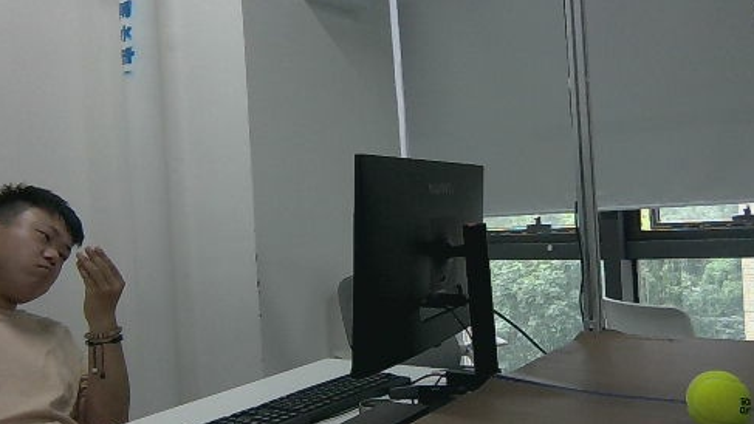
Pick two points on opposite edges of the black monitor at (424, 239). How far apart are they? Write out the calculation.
Physical size ≈ 31.3 cm
Edge pixels: (424, 160), (424, 350)
Apparent size = 350 − 160 = 190 px
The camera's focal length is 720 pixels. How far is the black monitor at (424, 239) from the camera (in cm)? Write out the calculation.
Distance = focal length × physical size / apparent size = 720 × 31.3 / 190 = 118.6 cm
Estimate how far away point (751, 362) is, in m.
1.088
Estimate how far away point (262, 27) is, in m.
2.380
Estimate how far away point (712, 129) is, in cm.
243.4
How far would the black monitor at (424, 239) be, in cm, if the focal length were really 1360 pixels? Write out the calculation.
Distance = focal length × physical size / apparent size = 1360 × 31.3 / 190 = 224.0 cm
